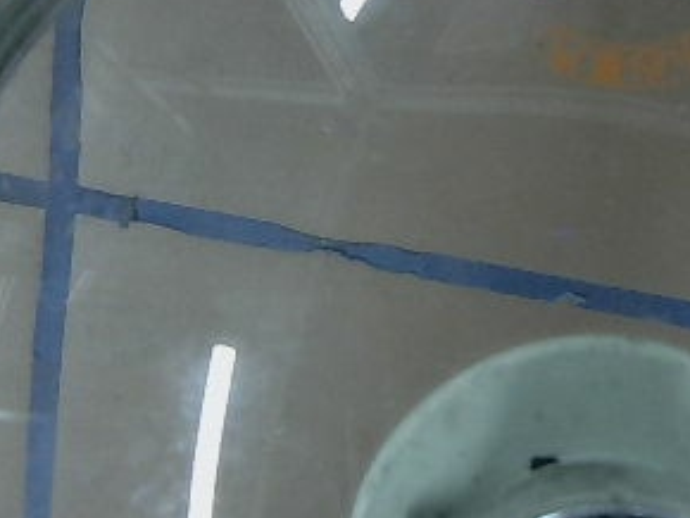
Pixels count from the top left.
Depth estimate for pixel (x=103, y=288), please. Round it.
Answer:
Approx. 38 cm.
Looking at this photo, would you say pixel (x=72, y=91) is nearer to the camera than pixel (x=569, y=412)? True or false?
Answer:
False.
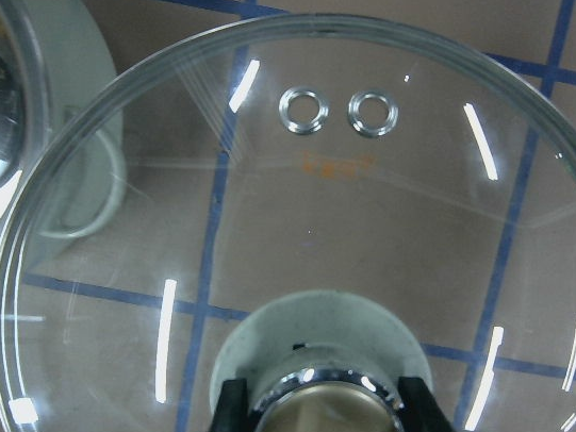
Depth estimate for pixel (x=14, y=113), please. Round it.
Answer:
Approx. 35 cm.
Looking at this photo, would you say pixel (x=82, y=50) is nearer to the camera than pixel (x=412, y=12)? True or false?
Answer:
True.
